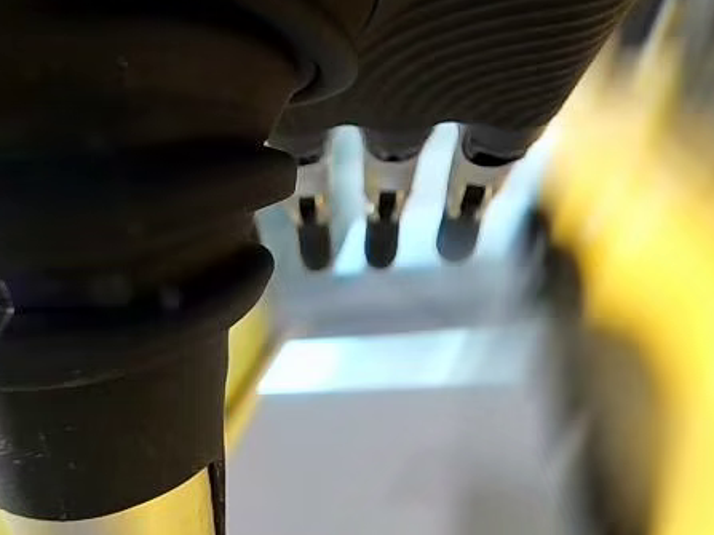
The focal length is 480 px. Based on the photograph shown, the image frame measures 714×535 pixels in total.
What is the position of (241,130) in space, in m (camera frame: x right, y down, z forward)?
(-0.014, -0.017, 0.061)

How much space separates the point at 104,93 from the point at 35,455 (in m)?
0.049

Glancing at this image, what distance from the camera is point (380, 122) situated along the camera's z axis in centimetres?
9.7

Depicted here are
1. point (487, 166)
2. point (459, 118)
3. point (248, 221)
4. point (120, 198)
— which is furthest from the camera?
point (487, 166)

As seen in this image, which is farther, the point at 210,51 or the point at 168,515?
the point at 168,515

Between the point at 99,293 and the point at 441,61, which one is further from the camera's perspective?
the point at 441,61

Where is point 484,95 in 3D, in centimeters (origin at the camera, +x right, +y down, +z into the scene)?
(2.2, -3.0, 9.0)

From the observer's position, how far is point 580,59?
86 millimetres

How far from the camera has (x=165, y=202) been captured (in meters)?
0.053

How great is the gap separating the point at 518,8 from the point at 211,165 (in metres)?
0.048

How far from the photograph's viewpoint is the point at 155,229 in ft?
0.173

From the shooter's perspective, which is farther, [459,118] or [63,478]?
[459,118]

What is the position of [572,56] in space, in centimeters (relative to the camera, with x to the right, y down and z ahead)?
(3.5, -3.4, 8.4)

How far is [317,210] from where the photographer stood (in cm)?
17.3

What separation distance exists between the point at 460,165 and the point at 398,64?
67 mm

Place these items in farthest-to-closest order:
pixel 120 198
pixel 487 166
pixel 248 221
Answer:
pixel 487 166
pixel 248 221
pixel 120 198

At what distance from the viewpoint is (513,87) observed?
89 mm

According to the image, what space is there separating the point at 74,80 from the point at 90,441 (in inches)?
1.81

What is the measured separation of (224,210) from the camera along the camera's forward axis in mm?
60

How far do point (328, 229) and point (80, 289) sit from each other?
144 millimetres

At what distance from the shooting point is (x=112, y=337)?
54mm

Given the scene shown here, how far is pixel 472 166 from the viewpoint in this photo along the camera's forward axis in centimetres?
14.0
